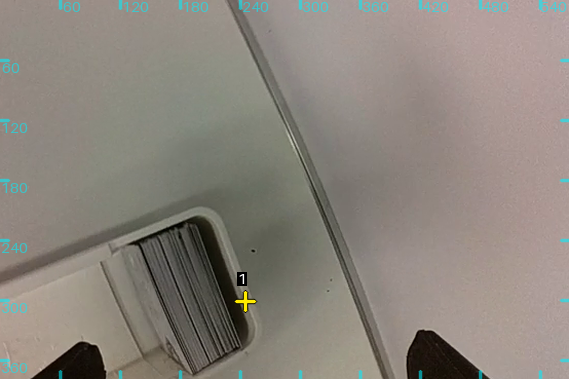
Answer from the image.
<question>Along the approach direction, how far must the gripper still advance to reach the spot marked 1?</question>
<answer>I'd say 101 mm.</answer>
